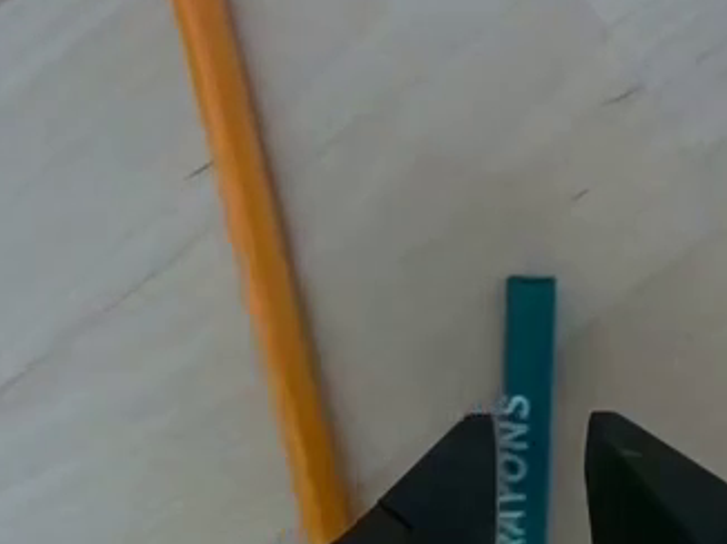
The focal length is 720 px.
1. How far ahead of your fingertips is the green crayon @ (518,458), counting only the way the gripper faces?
Around 0.006 m forward.
